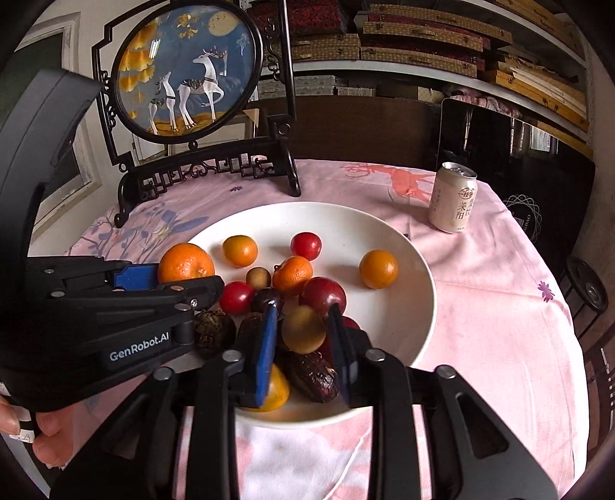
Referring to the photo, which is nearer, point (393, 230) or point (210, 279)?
point (210, 279)

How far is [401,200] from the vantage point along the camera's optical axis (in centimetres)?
36.8

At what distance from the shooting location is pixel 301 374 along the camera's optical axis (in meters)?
0.127

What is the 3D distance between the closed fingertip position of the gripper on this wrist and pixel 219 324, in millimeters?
78

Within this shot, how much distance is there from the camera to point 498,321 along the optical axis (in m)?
0.170

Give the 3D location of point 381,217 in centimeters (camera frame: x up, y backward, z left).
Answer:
(4.9, -33.0, -11.2)

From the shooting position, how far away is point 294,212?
11.65 inches

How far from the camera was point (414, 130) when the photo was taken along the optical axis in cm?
83.4

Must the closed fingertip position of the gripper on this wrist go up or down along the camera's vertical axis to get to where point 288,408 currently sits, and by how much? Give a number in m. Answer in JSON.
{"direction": "down", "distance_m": 0.066}

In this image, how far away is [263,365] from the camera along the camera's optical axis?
0.248 feet

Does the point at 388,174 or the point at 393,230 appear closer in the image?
the point at 393,230

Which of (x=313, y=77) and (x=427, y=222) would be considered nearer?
(x=427, y=222)

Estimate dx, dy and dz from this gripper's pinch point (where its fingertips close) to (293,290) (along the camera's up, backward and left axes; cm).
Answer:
(0.4, -6.8, 1.1)

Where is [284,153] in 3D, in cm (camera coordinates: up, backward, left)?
(17.4, -39.4, 3.5)

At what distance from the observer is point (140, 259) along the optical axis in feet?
0.929

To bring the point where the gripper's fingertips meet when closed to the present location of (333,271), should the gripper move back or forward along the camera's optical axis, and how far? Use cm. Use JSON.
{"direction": "forward", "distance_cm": 11.5}

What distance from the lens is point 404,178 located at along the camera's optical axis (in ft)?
1.451

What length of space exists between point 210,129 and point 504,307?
1.703 feet

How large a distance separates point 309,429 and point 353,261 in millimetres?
173

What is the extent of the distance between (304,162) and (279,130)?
0.462 ft

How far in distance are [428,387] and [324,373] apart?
72mm

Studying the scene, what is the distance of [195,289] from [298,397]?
0.095 metres

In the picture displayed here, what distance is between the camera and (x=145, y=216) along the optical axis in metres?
0.383

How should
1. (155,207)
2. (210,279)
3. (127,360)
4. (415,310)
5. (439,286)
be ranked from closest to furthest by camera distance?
(127,360)
(210,279)
(415,310)
(439,286)
(155,207)

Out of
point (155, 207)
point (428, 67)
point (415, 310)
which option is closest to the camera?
point (415, 310)

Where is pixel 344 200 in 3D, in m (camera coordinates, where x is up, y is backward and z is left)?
(0.083, -0.375, -0.065)

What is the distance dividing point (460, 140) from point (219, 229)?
0.950m
